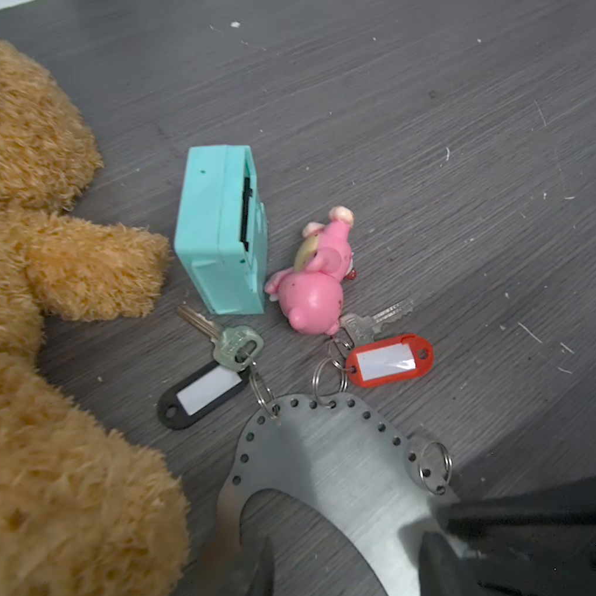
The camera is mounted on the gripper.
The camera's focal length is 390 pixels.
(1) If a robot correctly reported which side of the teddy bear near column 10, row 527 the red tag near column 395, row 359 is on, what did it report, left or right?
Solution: right
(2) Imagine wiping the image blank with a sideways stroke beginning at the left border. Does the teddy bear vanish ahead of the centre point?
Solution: yes
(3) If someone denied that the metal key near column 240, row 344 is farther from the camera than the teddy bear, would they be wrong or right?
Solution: wrong
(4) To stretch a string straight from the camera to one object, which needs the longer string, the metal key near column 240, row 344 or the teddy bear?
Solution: the metal key
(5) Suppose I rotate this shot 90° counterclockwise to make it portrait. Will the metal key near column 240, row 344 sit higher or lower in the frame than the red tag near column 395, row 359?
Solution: lower
